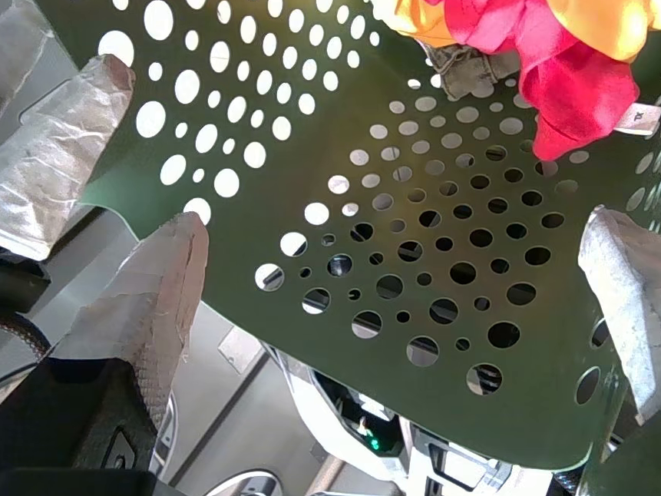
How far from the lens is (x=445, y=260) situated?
331 mm

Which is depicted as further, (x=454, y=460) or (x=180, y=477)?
(x=180, y=477)

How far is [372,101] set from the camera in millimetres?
413

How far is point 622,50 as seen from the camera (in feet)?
0.701

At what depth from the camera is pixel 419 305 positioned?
0.316 meters

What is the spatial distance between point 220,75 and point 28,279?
185mm

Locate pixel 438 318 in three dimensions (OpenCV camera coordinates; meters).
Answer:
(0.069, 0.045, 0.316)

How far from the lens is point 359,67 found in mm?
408

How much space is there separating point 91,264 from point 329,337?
2.752 feet

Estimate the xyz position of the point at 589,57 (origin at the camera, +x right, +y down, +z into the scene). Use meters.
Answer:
(0.121, -0.089, 0.225)

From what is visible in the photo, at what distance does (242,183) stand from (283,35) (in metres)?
0.107

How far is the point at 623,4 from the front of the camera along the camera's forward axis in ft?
0.667

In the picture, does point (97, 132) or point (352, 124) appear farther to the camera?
point (352, 124)

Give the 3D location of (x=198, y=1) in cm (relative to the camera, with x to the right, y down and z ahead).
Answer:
(-7.4, -13.9, 28.1)

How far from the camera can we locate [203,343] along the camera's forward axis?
135.7 cm

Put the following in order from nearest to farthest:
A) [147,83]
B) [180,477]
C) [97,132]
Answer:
[97,132] → [147,83] → [180,477]

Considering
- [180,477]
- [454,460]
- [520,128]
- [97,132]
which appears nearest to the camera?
[97,132]

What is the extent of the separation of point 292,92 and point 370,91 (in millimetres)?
76

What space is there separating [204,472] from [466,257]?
4.419 feet

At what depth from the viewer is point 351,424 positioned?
754 mm

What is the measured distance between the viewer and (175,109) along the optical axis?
0.302 metres
